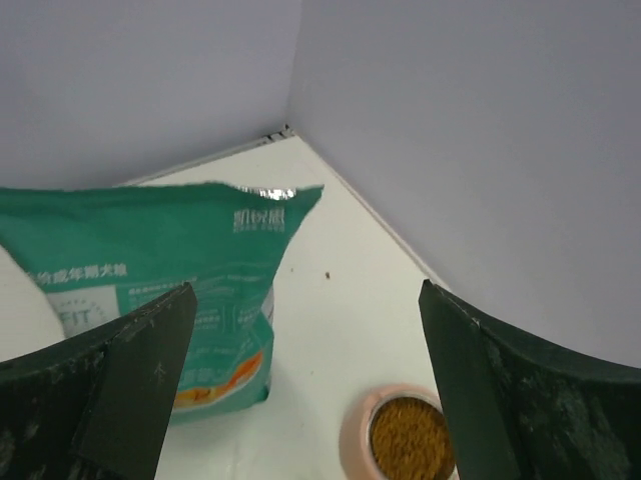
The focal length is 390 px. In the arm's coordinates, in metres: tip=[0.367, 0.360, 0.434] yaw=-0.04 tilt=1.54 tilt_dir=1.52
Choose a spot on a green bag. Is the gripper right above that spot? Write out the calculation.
Green bag: at (101, 250)
Going straight down, the gripper lands at: (240, 470)
Error right in the picture ~ -0.120 m
Error up in the picture ~ 0.081 m
Picture right, in the arm's axes = (cos(yaw), sin(yaw)) = (cos(-0.04), sin(-0.04)) = (0.999, -0.040)
Picture up, in the arm's axes = (-sin(yaw), cos(yaw)) = (0.040, 0.999)
Move = error right * picture right + error up * picture up = -0.120 * (0.999, -0.040) + 0.081 * (0.040, 0.999) = (-0.117, 0.086) m
Goal = tip + move = (0.367, 0.360) + (-0.117, 0.086) = (0.250, 0.446) m
Distance to move = sqrt((-0.117)**2 + 0.086**2) = 0.145 m
Lined up (within 0.02 m)? 0.145 >= 0.02, so no
